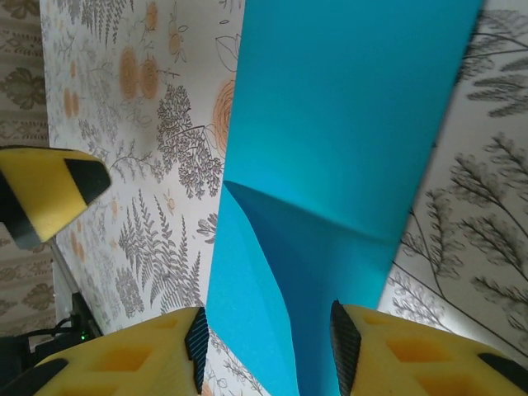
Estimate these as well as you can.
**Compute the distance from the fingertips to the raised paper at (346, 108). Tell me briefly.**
It's 7.5 centimetres.

